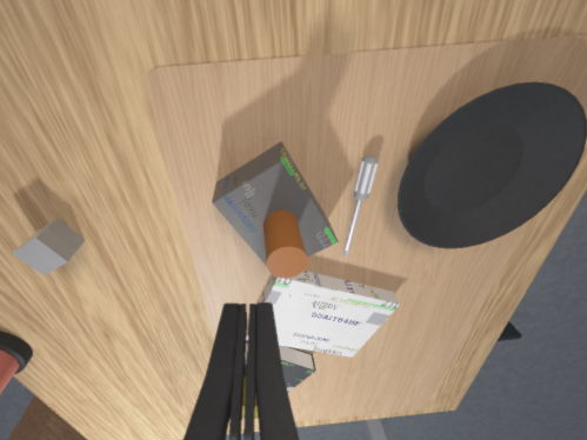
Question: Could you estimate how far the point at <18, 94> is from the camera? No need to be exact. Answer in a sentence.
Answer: Looking through the camera, the point at <18, 94> is about 20 cm away.

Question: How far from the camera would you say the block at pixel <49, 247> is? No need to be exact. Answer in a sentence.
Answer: Measured from the camera, the block at pixel <49, 247> is 25 cm away.

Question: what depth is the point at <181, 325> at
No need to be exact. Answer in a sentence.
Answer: The point at <181, 325> has a depth from the camera of 39 cm.

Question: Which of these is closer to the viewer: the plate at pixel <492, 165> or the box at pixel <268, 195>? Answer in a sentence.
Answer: Weighing the plate at pixel <492, 165> against the box at pixel <268, 195> for camera distance, the nearer is the box.

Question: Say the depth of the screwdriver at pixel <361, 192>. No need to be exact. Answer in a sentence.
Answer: The z-distance from the camera to the screwdriver at pixel <361, 192> is 29 cm.

